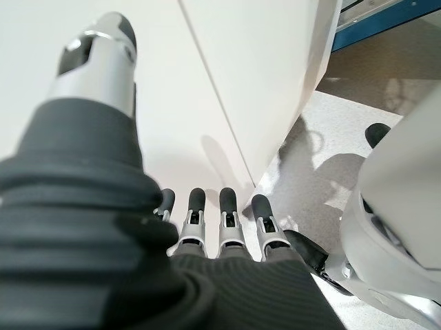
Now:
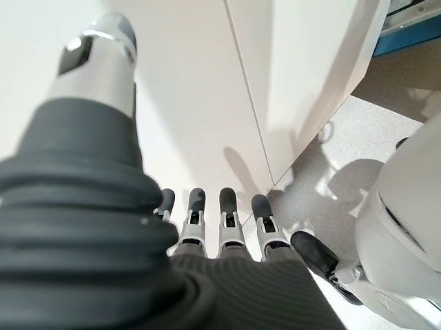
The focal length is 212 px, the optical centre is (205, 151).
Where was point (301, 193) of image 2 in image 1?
[282, 191]
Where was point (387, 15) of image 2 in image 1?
[341, 11]
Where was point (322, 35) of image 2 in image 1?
[285, 35]
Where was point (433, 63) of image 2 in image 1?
[386, 53]
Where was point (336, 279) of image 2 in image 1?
[327, 274]
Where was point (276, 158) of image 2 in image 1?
[255, 160]
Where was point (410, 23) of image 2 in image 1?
[363, 17]
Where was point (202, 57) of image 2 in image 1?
[165, 67]
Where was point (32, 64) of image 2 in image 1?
out of view
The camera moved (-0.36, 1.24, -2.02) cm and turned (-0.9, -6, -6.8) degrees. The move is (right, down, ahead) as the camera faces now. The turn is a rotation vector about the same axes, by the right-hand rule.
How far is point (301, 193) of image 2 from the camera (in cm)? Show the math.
Match in image 1: (282, 191)
Lens distortion: small
With the camera's turn undone = (282, 191) rotated by (0.9, 6, 6.8) degrees = (302, 200)
Shift in y = 200 - 193 = 7 px, too small to triangulate
Estimated depth ≈ 58.5 cm
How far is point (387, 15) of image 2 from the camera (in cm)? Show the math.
Match in image 1: (341, 11)
Lens distortion: too large to triangulate
Estimated depth ≈ 49.2 cm
